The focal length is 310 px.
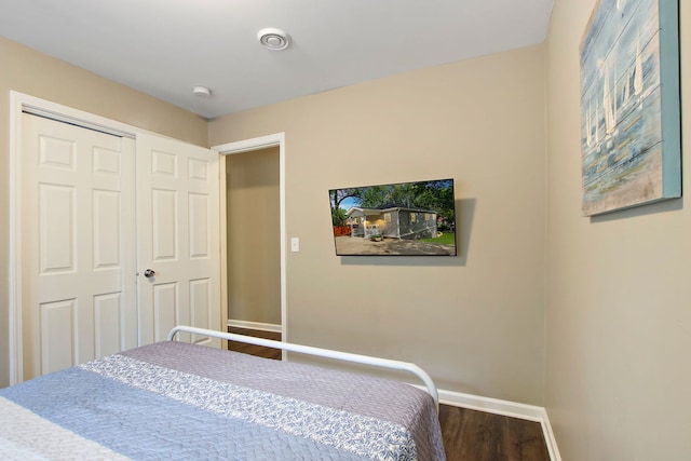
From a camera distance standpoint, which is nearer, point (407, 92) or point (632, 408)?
point (632, 408)

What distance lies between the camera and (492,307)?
2031 mm

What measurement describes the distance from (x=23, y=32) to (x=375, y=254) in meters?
2.53

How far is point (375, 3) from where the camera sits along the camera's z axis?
1.61 m

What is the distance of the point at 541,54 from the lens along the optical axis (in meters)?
1.92

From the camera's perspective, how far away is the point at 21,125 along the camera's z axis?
6.21 feet

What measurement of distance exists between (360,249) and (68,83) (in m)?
2.33

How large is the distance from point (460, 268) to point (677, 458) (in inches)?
61.7

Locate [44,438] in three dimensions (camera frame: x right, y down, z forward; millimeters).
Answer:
(-862, 597, 885)

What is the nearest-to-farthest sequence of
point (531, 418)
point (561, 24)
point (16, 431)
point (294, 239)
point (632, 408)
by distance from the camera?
point (632, 408) < point (16, 431) < point (561, 24) < point (531, 418) < point (294, 239)

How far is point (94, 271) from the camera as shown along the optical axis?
223cm

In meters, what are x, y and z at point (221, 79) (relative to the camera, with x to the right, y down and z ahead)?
(-0.95, -1.16, 2.36)

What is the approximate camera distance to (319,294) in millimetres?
2572

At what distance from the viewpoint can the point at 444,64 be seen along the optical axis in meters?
2.16

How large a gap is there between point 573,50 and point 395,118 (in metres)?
1.21

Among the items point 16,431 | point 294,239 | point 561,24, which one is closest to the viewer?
point 16,431

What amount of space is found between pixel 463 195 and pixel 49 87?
284 cm

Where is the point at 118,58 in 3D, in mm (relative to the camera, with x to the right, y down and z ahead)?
(-1525, -1152, 2072)

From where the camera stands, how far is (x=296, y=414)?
1011 millimetres

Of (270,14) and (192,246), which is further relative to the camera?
(192,246)

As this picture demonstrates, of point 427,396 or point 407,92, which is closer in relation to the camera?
point 427,396

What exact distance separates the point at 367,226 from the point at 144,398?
159 cm

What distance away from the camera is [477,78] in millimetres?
2072
